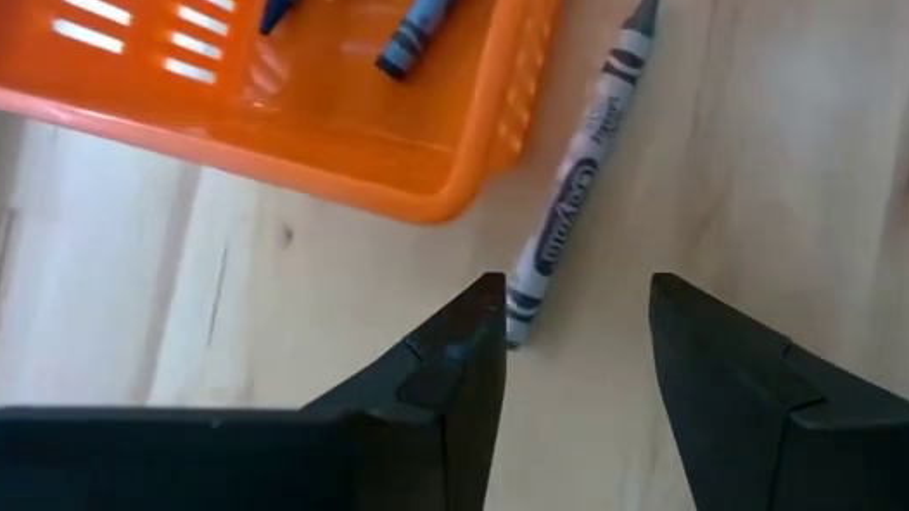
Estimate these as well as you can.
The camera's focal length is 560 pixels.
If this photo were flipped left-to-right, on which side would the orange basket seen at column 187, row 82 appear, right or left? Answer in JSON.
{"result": "right"}

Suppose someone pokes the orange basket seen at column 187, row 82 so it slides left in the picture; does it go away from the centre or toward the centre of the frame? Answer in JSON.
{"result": "away from the centre"}

